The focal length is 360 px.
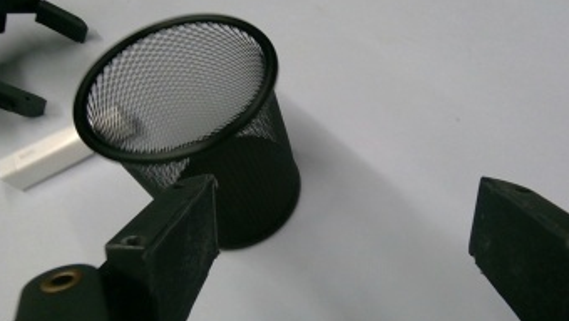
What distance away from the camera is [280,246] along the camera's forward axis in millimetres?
213

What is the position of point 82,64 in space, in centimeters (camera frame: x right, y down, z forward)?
(-18.4, -8.8, 34.5)

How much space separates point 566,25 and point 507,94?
0.308ft

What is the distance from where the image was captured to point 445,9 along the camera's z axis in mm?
309

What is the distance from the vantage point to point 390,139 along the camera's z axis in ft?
0.796

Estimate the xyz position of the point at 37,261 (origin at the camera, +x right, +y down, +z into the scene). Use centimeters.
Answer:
(-15.5, 6.4, 23.6)

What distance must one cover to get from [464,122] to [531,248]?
0.187 meters

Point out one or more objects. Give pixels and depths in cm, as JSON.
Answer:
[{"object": "cup", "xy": [230, 176], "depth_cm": 16.1}, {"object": "bar", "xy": [42, 157], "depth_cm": 25.8}]

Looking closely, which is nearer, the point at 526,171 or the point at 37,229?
the point at 526,171

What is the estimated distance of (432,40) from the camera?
29.0cm

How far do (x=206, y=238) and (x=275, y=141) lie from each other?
0.282 feet

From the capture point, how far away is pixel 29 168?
0.845 ft

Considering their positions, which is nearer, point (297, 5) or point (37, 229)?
point (37, 229)

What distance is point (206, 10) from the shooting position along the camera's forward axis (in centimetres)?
35.9

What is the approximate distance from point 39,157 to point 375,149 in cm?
22.9

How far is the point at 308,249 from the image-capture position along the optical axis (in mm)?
209

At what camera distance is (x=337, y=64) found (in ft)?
0.953

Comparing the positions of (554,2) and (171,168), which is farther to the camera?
(554,2)
